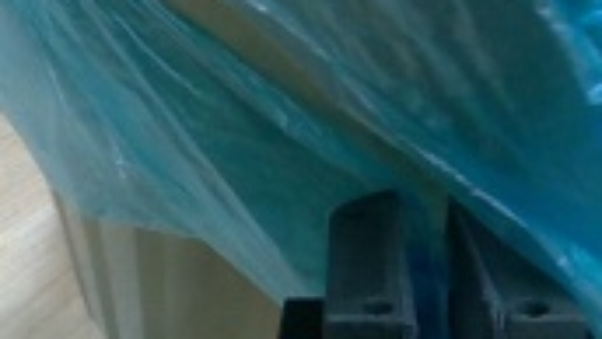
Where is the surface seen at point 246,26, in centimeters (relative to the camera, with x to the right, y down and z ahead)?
(-0.6, -1.7, 9.3)

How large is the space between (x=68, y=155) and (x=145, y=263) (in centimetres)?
3.8

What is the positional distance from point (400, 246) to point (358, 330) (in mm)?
16

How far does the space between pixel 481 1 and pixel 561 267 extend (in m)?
0.03

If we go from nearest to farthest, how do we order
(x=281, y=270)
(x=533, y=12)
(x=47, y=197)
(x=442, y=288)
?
(x=533, y=12) < (x=442, y=288) < (x=281, y=270) < (x=47, y=197)

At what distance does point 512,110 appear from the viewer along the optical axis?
10.0cm

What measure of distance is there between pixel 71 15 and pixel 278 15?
0.03m

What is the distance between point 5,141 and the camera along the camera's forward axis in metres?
0.27

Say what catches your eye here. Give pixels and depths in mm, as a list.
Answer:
- bag [309, 8]: 88 mm
- bin wall [152, 323]: 193 mm

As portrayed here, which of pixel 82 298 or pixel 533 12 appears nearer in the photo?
pixel 533 12

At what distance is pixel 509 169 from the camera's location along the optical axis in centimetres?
8.8

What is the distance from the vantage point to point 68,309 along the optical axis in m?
0.23

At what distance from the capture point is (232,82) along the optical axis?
3.83 inches

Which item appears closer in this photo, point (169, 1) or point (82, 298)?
point (169, 1)

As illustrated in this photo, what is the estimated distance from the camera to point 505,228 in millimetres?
90

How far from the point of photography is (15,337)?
223mm

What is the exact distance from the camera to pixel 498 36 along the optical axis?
92mm

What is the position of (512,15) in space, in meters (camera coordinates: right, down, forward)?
(0.022, -0.016, 0.080)
